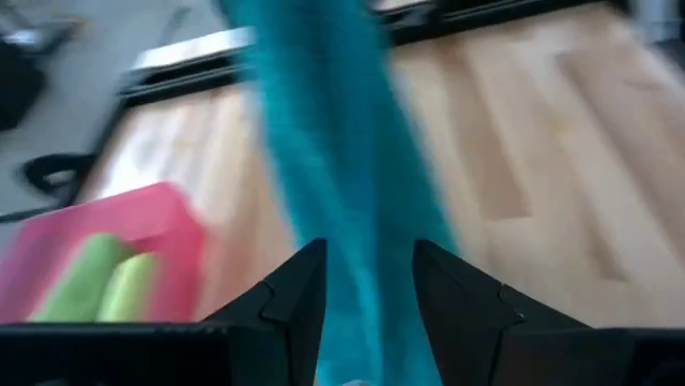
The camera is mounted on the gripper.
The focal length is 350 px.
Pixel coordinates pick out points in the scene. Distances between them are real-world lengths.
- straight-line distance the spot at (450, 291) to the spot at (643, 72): 0.421 meters
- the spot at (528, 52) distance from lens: 0.412 meters
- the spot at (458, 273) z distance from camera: 0.080 meters
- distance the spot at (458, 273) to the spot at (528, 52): 0.429 meters
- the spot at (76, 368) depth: 0.035 meters
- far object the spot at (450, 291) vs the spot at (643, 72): the spot at (643, 72)
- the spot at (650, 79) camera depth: 0.345 meters
